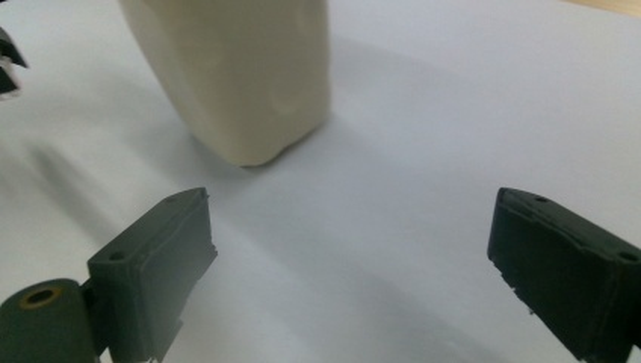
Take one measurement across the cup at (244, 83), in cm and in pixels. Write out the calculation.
True size ≈ 9.1 cm
Endpoints: (159, 83), (328, 83)
Size in the image = 328 − 159 = 169 px
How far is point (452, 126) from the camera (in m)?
0.205
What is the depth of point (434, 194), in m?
0.175
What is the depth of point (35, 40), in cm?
32.4
